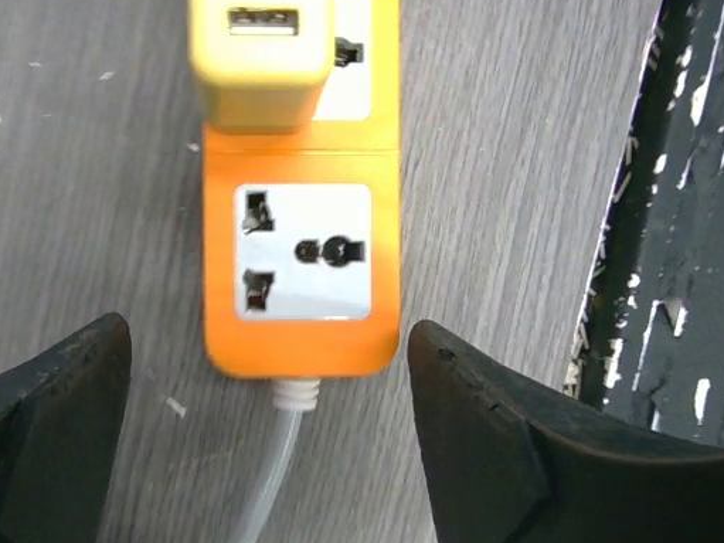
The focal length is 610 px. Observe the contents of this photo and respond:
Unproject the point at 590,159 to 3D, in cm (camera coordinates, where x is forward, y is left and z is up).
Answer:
(19.6, -6.8, 3.4)

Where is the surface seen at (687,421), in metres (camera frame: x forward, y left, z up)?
(0.206, -0.100, -0.047)

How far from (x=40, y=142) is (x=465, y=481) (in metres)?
0.148

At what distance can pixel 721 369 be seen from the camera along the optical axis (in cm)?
20.6

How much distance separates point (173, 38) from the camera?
174mm

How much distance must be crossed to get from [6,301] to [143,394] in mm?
50

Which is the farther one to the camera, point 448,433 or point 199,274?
point 199,274

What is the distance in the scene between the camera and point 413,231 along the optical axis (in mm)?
189

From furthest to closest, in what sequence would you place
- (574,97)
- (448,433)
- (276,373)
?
(574,97), (276,373), (448,433)

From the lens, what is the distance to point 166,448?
0.595 feet

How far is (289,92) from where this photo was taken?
112mm

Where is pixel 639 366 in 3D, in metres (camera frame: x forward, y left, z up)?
(0.203, -0.085, -0.029)

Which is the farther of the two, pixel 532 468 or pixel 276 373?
pixel 276 373

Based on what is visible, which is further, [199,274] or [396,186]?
[199,274]

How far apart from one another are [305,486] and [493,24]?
152 mm

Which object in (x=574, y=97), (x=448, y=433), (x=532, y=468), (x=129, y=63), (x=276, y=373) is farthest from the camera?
(x=574, y=97)

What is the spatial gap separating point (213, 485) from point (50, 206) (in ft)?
0.322

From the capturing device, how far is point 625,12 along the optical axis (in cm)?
19.5

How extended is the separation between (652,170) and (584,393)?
72mm

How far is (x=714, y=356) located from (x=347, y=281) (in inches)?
4.97

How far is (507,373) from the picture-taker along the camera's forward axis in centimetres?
10.9

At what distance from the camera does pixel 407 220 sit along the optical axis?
0.189 meters

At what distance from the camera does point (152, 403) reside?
18.0 cm
